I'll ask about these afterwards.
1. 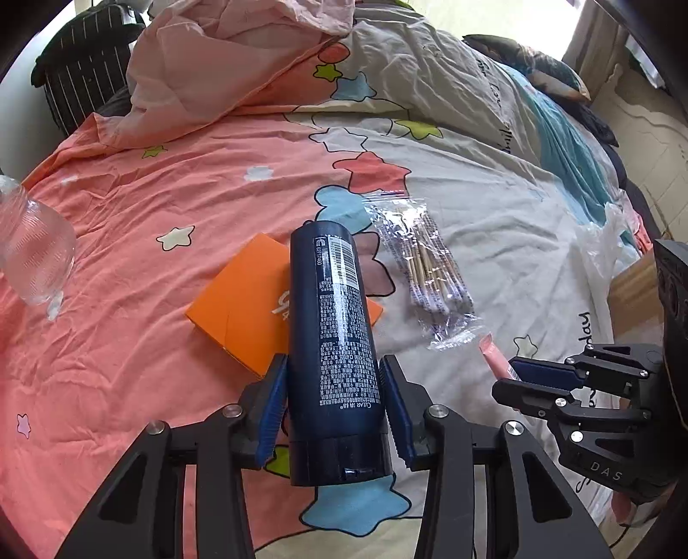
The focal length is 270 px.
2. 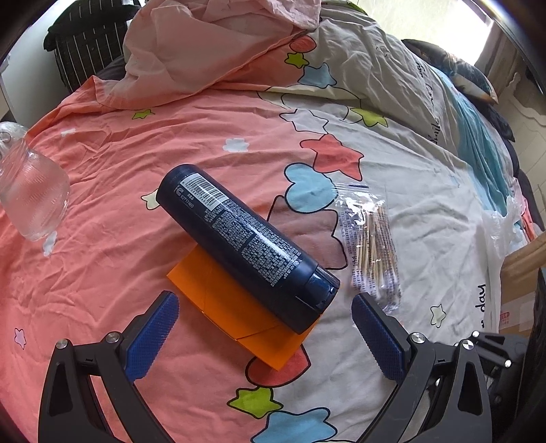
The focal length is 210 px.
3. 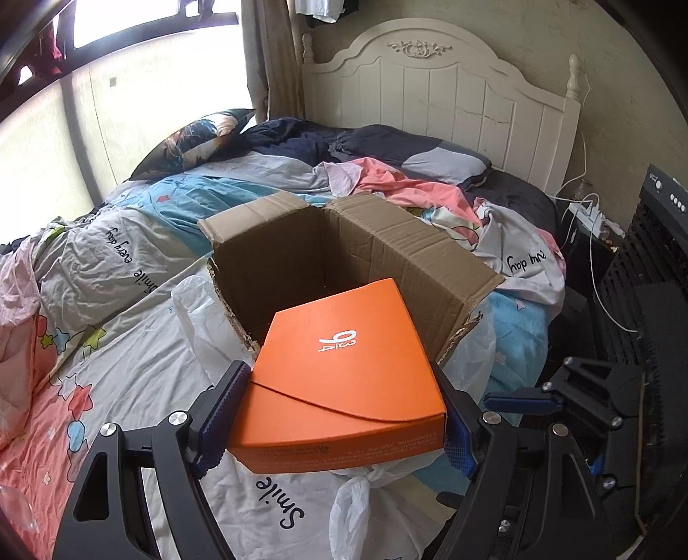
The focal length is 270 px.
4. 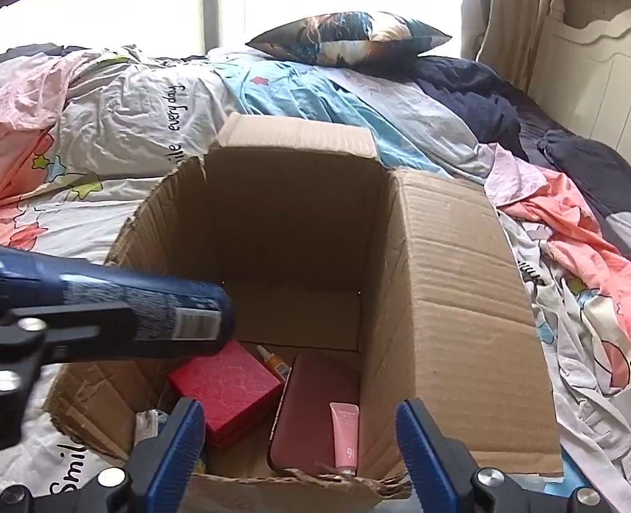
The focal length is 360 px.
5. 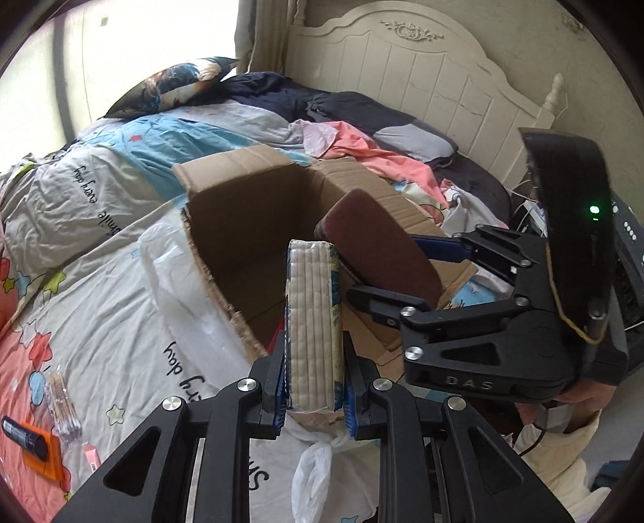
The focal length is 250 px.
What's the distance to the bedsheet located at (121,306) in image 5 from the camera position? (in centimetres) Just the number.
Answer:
29.9
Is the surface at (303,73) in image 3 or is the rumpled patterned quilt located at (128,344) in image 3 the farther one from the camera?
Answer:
surface at (303,73) in image 3
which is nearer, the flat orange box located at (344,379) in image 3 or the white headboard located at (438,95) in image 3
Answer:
flat orange box
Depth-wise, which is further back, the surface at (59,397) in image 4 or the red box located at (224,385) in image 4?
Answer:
red box located at (224,385) in image 4
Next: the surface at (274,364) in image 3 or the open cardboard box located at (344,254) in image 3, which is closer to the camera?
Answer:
surface at (274,364) in image 3
